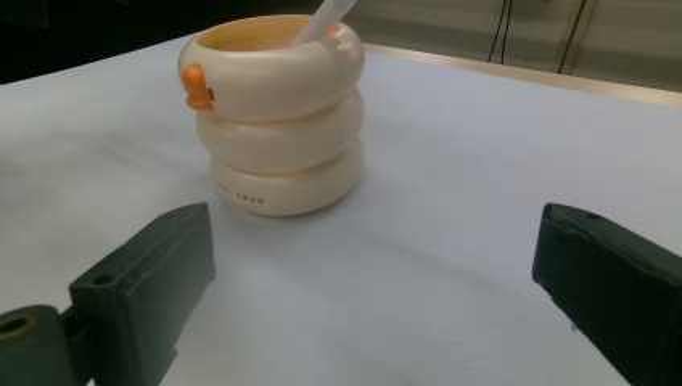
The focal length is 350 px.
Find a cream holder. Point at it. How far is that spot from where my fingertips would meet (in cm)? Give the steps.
Where the fingertips would meet: at (368, 212), depth ~ 11.2 cm
Cream holder: at (275, 98), depth ~ 16.5 cm
Ahead = object depth - fingertip depth = 16.5 - 11.2 = 5.3 cm
Right of the fingertips ~ -3.9 cm
Down from the fingertips ~ -5.1 cm
Total distance = sqrt(ahead**2 + right**2 + down**2) = sqrt(5.3**2 + (-3.9)**2 + (-5.1)**2) = 8.3 cm
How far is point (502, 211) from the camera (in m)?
0.212
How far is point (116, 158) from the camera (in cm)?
28.3
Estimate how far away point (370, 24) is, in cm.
149.1
